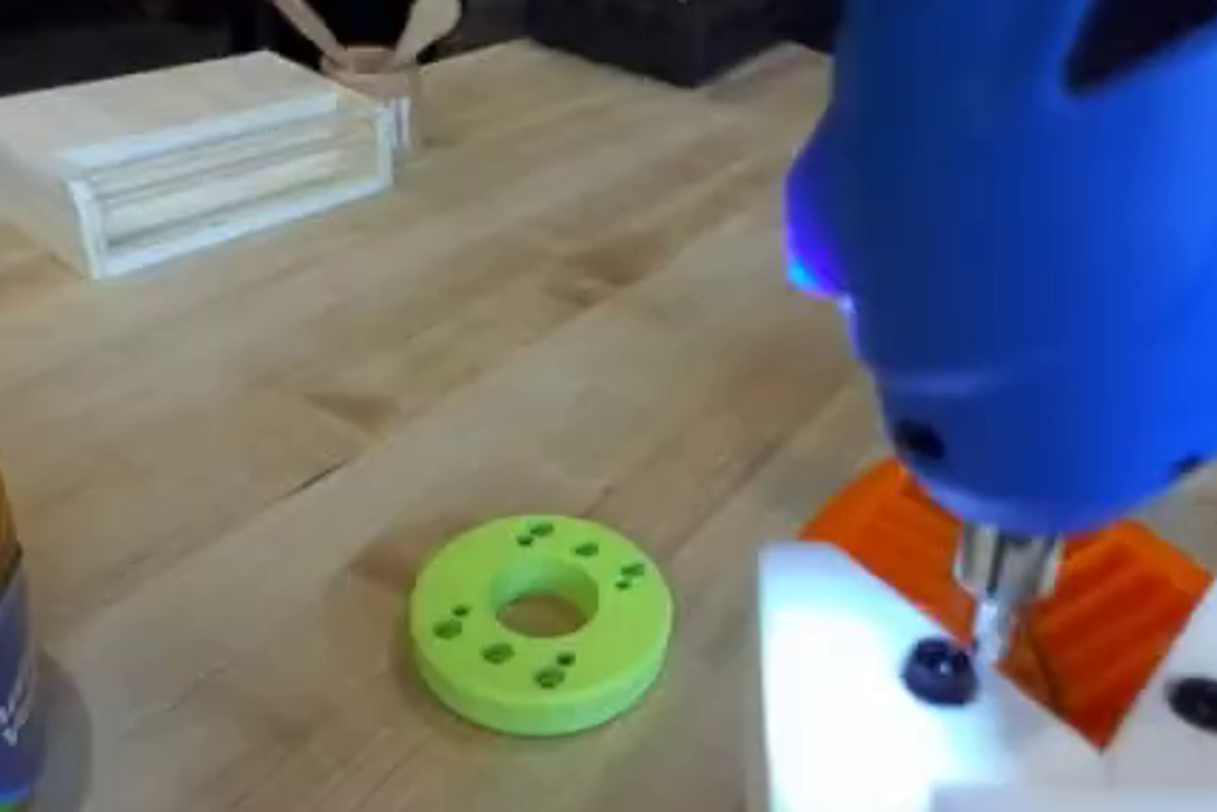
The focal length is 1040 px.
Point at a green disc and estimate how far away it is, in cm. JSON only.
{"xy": [531, 685], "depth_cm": 33.4}
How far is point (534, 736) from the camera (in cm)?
34.0
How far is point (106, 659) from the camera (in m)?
0.343
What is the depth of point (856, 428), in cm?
51.1
